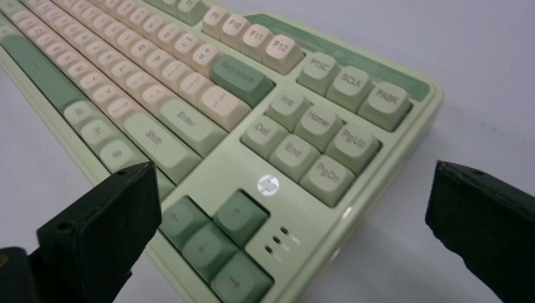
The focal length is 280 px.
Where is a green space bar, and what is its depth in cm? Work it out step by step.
Location: (62, 92)
Opposite edges: (31, 79), (50, 62)
Size in pixels = sqrt((50 - 31)^2 + (79 - 62)^2) = 25 px
True size ≈ 1.7 cm
Depth = focal length * true size / size in pixels = 280 * 1.7 / 25 = 19.0 cm
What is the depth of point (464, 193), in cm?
7.4
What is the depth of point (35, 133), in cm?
19.8
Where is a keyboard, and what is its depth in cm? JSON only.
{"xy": [278, 121], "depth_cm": 13.7}
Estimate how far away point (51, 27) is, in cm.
22.3
